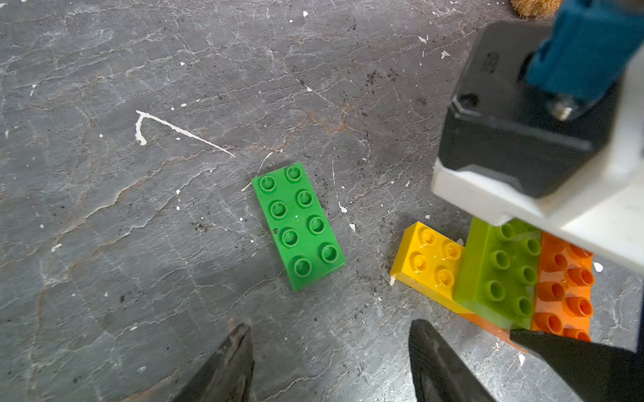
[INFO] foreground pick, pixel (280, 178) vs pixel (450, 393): pixel (450, 393)
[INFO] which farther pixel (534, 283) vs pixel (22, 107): pixel (22, 107)
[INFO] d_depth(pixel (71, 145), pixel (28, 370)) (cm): 4
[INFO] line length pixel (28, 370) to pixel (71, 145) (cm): 11
